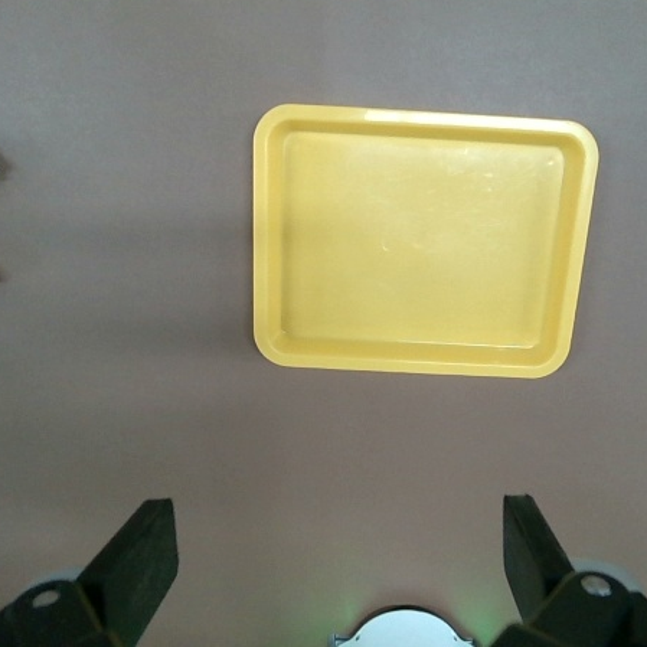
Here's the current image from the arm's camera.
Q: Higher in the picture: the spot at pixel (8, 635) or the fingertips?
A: the fingertips
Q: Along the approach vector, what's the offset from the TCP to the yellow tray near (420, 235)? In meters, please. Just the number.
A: 0.431
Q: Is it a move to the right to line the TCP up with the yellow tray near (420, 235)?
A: yes
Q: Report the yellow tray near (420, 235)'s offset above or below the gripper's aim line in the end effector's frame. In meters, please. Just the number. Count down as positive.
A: -0.081
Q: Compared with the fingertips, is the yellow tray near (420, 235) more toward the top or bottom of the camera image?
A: top
